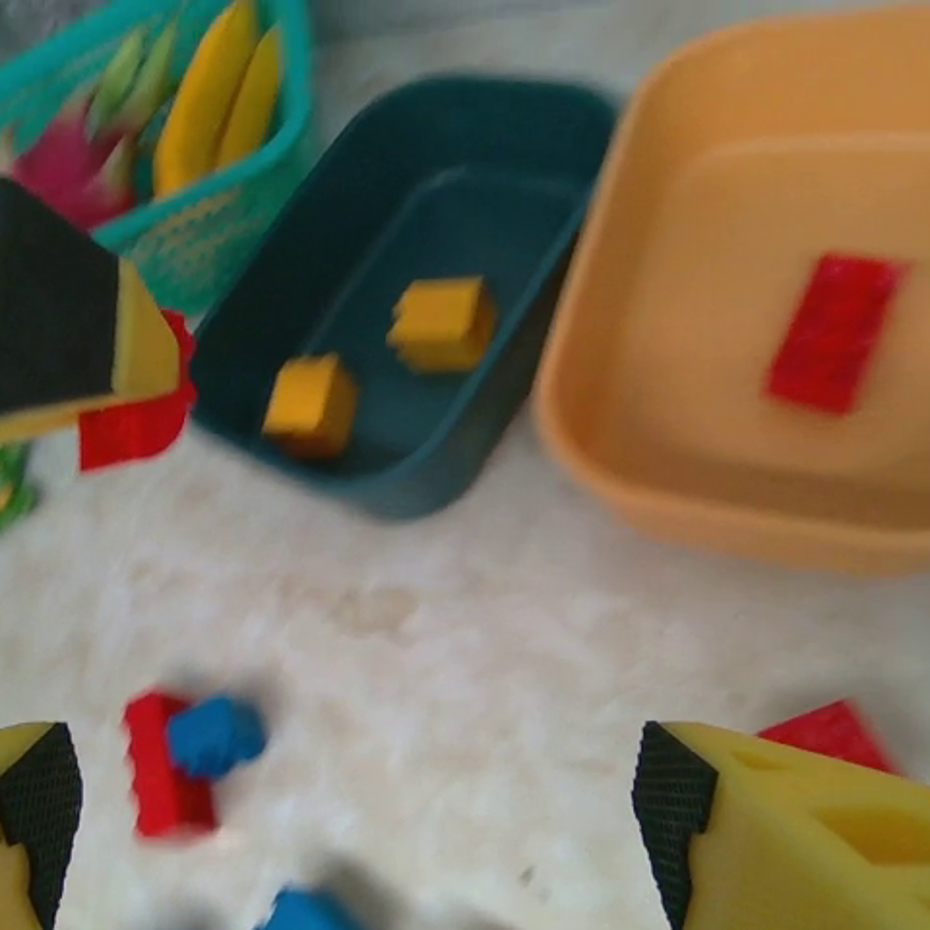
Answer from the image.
- After spinning the image half a turn, is the orange tub at 791,140 on the right-hand side?
- no
- With the gripper at the image centre, which of its sides is more likely to bump the small blue four-stud lego at 219,735, left or right?
- left
